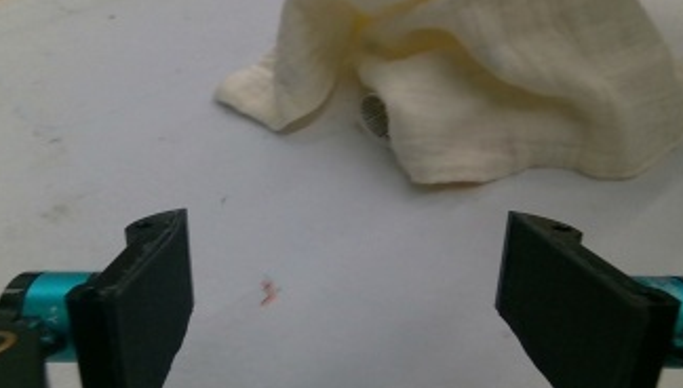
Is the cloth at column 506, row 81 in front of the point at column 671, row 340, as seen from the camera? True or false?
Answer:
False
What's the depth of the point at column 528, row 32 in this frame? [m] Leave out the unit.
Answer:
0.216
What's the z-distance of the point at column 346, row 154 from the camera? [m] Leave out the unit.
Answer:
0.232
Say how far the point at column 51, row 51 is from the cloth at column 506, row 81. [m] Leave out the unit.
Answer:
0.287
